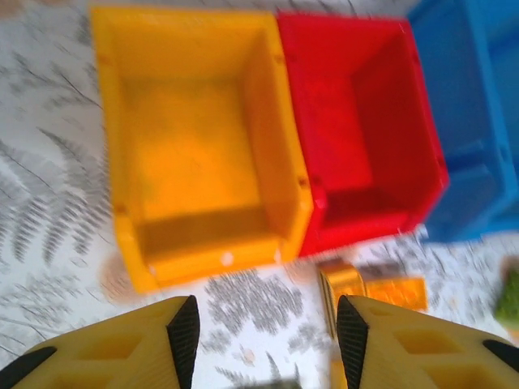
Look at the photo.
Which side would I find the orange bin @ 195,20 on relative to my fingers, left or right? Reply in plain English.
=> In this image, the orange bin @ 195,20 sits on the gripper's left.
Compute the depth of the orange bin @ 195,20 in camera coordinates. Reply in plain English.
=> Along the camera's viewing axis, the orange bin @ 195,20 is 8.0 inches out.
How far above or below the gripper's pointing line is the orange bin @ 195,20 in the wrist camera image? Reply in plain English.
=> In the eye-in-hand camera, the up/down gap between the gripper's aim and the orange bin @ 195,20 is 3.3 inches up.
